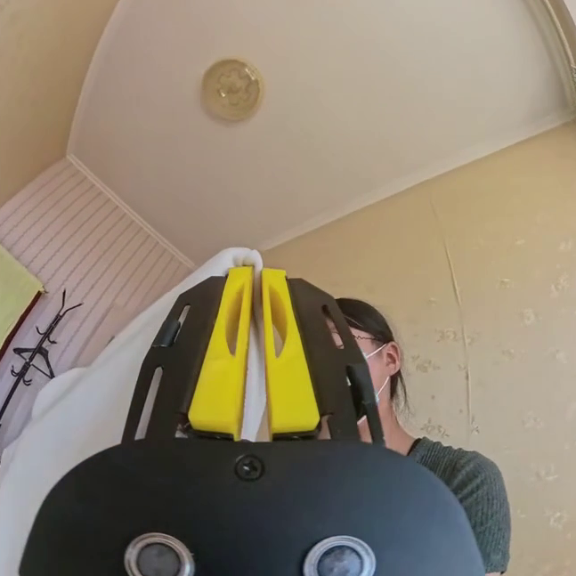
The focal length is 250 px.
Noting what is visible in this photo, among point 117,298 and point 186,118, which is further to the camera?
point 117,298

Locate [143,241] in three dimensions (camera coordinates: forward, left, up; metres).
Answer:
(2.917, 1.915, 0.601)

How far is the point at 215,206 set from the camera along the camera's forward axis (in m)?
2.545

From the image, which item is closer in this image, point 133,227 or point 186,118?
point 186,118

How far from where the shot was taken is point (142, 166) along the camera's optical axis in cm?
223.4

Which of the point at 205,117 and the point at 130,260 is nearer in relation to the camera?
the point at 205,117

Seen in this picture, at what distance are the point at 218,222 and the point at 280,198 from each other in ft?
2.743

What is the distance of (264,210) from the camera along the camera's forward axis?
249.1cm

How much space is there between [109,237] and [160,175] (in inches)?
40.84

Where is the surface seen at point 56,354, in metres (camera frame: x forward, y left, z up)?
(1.767, 2.295, -0.730)

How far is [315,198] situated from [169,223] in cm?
186.5

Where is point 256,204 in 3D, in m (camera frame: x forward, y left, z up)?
(2.448, 0.313, 0.859)

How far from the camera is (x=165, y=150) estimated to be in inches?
81.05

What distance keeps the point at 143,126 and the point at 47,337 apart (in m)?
2.340

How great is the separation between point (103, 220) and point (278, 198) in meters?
2.197

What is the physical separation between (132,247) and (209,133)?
5.871ft

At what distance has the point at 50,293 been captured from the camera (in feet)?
5.949

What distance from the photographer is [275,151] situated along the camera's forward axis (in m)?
1.976

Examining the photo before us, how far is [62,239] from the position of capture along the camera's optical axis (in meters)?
1.999

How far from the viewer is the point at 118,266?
8.361 feet

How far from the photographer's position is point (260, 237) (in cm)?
279.4
